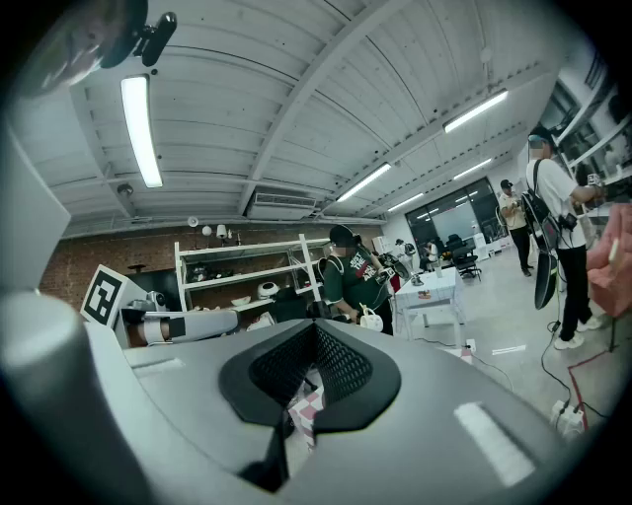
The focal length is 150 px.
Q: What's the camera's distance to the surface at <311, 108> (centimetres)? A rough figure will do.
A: 131 cm
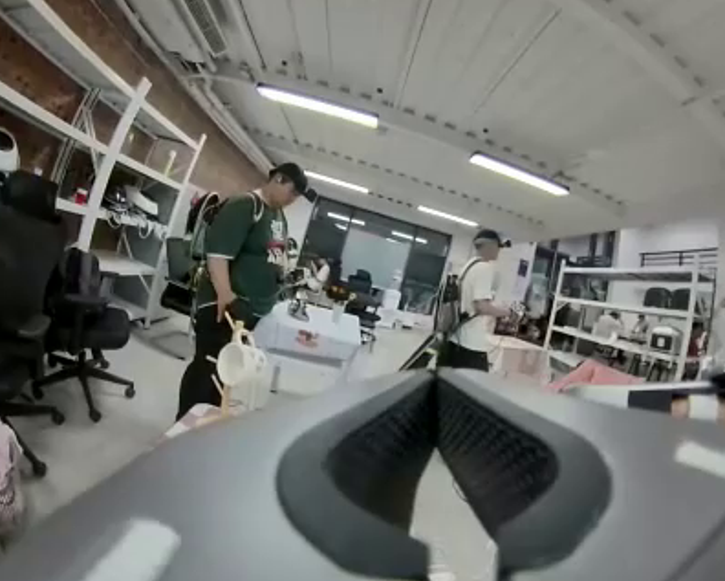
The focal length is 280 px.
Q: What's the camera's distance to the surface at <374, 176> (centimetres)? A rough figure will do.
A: 462 cm
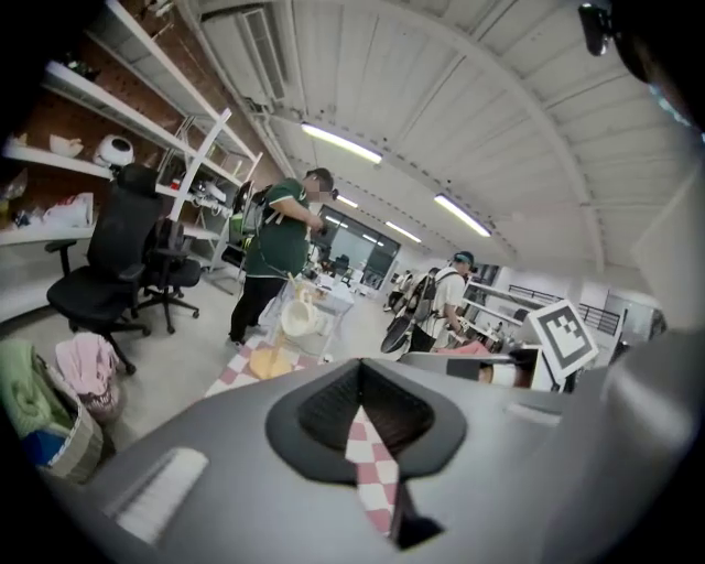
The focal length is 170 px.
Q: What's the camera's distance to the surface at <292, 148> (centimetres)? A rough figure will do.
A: 315 cm
